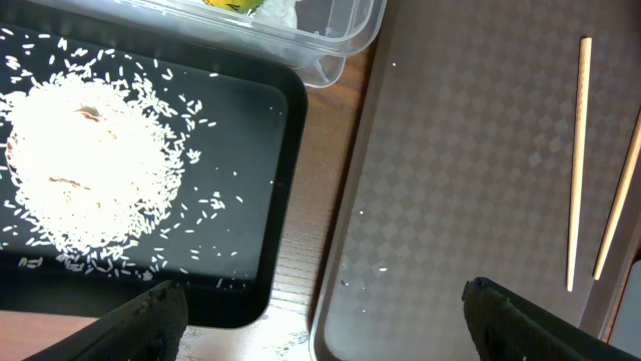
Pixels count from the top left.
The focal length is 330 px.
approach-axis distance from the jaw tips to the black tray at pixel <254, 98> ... 7.1 in
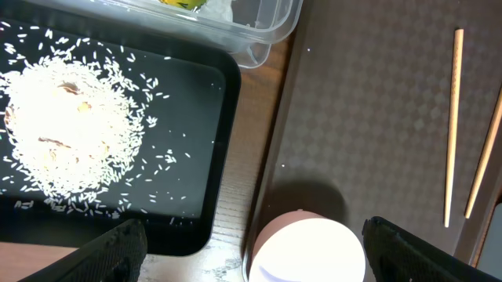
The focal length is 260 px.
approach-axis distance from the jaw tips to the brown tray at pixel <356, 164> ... 7.1 in
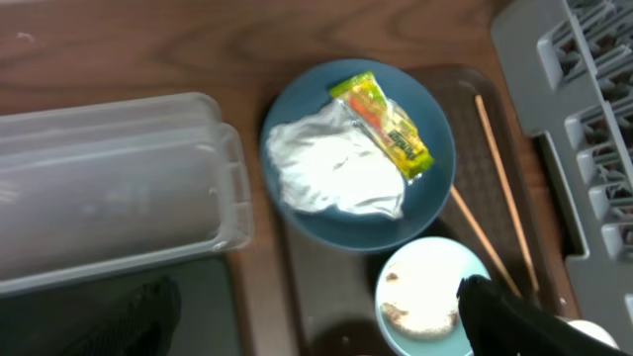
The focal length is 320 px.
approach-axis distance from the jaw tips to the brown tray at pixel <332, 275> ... 7.9 in
